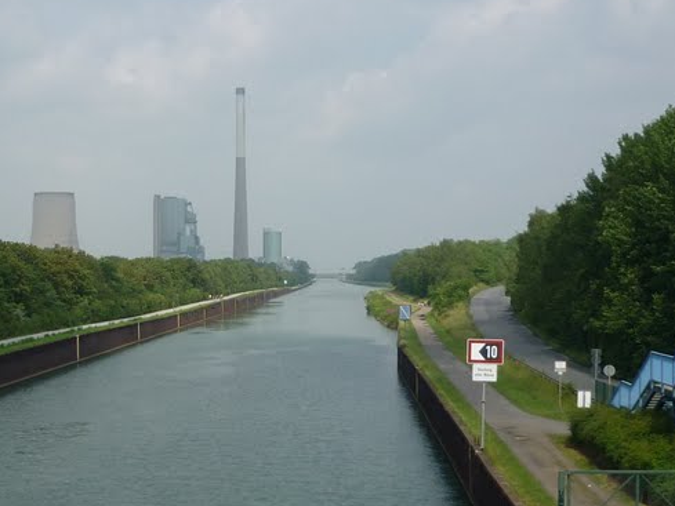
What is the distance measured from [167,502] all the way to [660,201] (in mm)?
32808

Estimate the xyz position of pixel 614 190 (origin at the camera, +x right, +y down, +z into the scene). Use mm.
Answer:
(16840, -3752, 71780)

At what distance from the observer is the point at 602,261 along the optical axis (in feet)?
232

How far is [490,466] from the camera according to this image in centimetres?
3501

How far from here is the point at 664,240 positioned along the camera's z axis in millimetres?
59970

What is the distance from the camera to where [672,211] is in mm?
58927

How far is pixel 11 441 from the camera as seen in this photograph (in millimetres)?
50867

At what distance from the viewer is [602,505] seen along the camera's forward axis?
86.5 feet

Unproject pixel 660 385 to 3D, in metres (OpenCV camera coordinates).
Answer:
(10.02, 4.16, 36.57)

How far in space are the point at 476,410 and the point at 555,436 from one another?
26.6 feet

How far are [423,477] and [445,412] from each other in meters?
6.77

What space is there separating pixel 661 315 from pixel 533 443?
2009cm

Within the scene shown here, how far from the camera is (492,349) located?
3567 centimetres

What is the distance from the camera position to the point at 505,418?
47111 millimetres

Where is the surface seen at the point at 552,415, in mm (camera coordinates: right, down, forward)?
(8760, 6693, 47546)

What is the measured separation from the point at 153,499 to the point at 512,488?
12704mm

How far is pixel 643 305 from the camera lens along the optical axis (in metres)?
60.1
